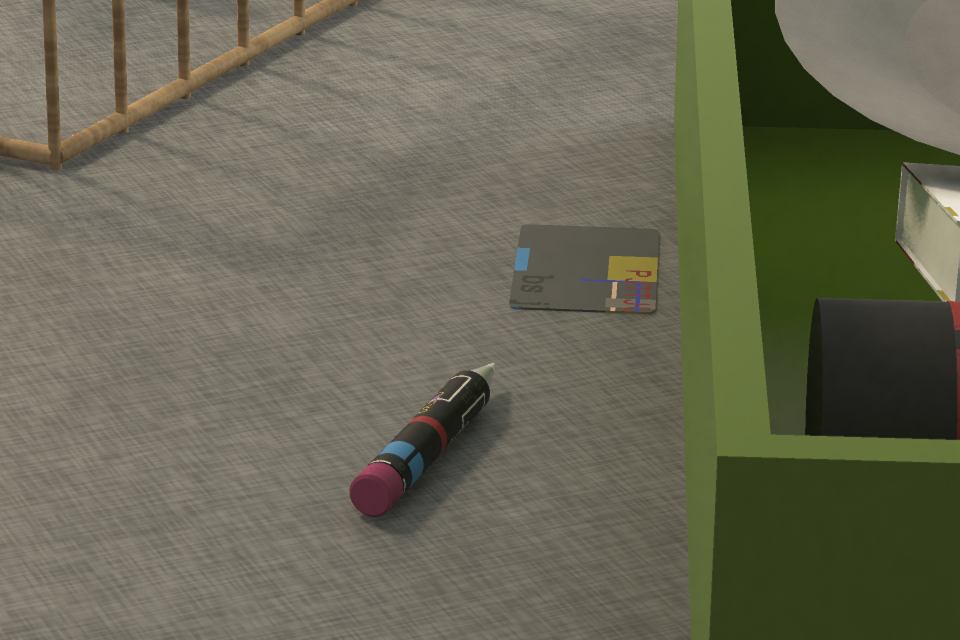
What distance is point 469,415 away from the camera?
108.7 centimetres

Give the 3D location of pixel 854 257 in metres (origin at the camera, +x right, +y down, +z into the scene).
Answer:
(0.143, -0.024, 1.238)

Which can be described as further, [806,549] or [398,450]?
[398,450]

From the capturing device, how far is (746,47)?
4.476ft

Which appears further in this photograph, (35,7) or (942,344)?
(35,7)

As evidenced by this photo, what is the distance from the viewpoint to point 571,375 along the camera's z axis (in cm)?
113.8

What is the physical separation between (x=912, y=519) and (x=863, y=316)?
19.5 centimetres

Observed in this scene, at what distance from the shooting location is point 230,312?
1.19m

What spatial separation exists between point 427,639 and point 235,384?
198 millimetres

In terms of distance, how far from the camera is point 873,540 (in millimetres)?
800

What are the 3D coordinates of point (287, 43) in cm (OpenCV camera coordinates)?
(-8.8, -12.7, 148.6)

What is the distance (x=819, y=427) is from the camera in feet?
3.20

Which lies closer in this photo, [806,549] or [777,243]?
[806,549]

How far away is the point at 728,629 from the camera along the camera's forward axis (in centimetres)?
81.1

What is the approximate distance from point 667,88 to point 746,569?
650mm

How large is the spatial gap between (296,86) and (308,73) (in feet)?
0.06

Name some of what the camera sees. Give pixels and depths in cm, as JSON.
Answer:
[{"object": "card", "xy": [585, 269], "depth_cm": 122.9}]

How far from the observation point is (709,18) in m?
1.12
